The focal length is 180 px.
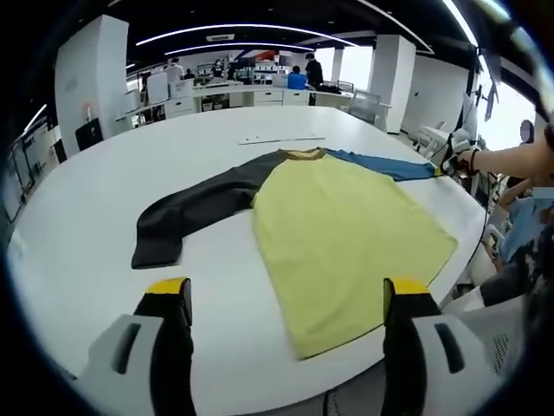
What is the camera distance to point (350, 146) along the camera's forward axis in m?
0.565

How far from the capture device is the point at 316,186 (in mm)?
358

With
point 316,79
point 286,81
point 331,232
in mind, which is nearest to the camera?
point 331,232

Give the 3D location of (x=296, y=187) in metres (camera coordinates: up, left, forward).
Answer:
(0.032, -0.022, 0.352)

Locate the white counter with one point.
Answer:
[112, 173]

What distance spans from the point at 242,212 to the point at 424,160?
0.749m

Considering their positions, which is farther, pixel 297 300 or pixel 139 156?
pixel 139 156

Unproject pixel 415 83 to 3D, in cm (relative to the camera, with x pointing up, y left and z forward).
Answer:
(324.9, -352.9, 314.4)

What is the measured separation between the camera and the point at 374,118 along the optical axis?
2.422 meters

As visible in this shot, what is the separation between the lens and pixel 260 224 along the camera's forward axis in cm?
27.5

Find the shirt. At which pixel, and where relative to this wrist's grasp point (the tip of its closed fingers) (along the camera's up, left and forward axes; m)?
(346, 234), offset (0.004, -0.098, 0.145)

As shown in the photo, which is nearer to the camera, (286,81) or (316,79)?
(286,81)

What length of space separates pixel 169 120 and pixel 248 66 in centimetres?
527.0

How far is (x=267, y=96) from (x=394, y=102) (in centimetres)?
327.5

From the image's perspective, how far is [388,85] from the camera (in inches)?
124.35

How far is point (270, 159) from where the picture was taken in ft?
1.410

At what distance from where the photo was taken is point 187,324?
0.234 ft

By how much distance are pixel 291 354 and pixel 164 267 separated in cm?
19.3

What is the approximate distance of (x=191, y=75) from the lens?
4.025m
